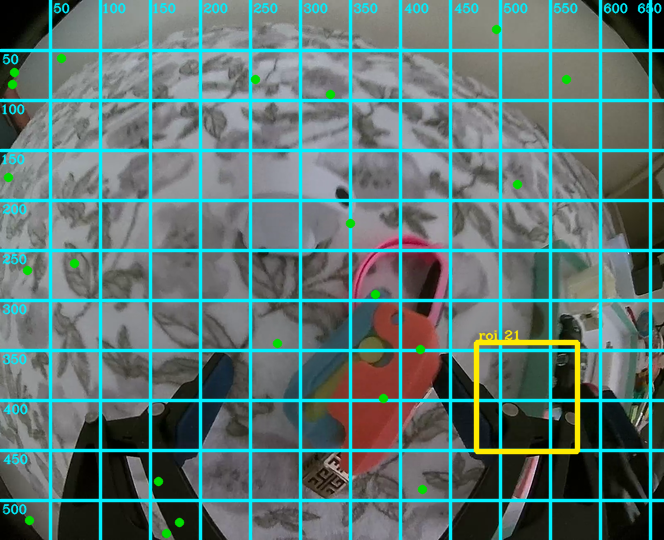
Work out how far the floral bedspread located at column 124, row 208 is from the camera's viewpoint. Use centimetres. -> Depth: 12.9 cm.
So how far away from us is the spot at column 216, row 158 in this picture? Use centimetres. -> Estimated at 14.8 cm.
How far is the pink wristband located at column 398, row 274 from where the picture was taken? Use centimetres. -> Around 14.4 cm.
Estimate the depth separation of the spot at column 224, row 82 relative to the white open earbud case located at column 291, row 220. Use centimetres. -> 4.5 cm behind.
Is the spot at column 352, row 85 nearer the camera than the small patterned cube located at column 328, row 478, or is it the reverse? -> It's the small patterned cube located at column 328, row 478.
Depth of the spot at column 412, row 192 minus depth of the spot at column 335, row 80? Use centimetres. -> Around -2.5 cm, I think.
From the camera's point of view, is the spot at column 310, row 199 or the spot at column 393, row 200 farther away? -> It's the spot at column 393, row 200.
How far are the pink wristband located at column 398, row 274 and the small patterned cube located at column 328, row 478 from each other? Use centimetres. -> Somewhere around 11.6 cm.
